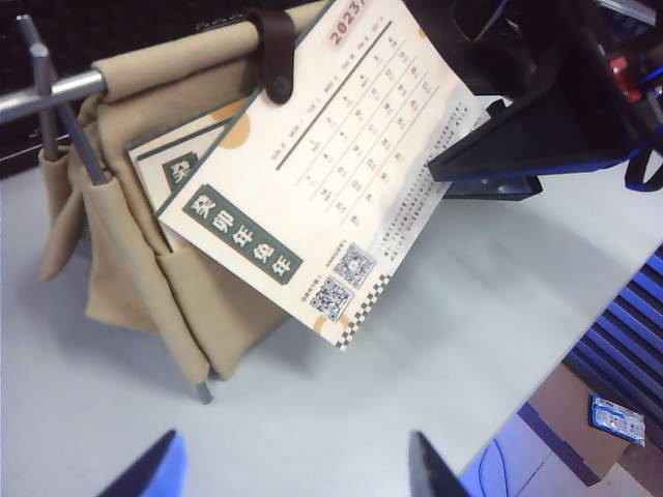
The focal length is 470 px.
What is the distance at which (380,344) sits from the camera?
281 millimetres

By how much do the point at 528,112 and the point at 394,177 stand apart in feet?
0.223

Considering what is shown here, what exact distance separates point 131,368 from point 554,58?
0.832ft

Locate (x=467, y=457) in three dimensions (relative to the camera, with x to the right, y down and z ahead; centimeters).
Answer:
(6.6, 10.8, 24.6)

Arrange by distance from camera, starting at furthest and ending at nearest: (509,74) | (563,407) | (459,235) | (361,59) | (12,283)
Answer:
(563,407), (509,74), (459,235), (12,283), (361,59)

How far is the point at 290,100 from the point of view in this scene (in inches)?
7.94

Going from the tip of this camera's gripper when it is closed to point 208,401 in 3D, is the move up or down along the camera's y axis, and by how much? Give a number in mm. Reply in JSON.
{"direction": "down", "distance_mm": 39}

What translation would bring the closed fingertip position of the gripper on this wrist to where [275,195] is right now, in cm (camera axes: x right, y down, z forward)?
(-1.9, -6.1, 10.7)

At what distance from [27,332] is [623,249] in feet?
1.348

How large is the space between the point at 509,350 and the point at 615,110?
154mm

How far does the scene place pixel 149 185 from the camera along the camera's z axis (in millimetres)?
180

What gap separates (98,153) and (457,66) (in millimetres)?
442

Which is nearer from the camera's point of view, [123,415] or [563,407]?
[123,415]

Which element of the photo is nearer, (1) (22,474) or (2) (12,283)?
(1) (22,474)

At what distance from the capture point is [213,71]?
0.186m

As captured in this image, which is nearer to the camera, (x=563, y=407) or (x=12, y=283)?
(x=12, y=283)

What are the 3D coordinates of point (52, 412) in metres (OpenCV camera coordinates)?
(-0.137, 0.078, 0.225)

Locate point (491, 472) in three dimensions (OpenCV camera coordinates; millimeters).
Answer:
(329, 485, 1028)

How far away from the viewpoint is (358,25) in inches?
8.46

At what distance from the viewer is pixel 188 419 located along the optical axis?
23.4 centimetres

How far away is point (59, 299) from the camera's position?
26.3cm

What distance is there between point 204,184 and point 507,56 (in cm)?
43.0

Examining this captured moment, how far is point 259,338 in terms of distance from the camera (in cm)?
26.2

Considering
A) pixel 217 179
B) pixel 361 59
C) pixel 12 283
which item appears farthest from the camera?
pixel 12 283

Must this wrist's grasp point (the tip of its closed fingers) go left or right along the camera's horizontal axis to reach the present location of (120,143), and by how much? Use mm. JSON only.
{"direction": "left", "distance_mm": 71}

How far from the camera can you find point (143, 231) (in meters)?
0.188

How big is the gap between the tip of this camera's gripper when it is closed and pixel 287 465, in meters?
0.150
